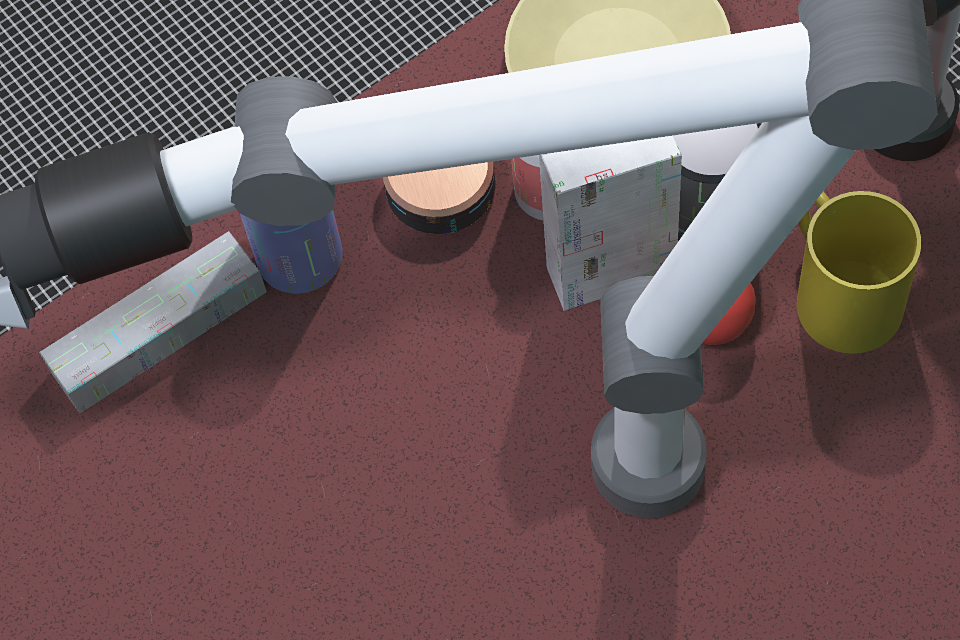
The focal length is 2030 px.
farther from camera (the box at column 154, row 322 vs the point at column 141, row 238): The box at column 154, row 322.
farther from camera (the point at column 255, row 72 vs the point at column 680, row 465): The point at column 255, row 72.
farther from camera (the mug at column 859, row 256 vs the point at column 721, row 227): The mug at column 859, row 256.
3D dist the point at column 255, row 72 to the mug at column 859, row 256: 1.27 m.
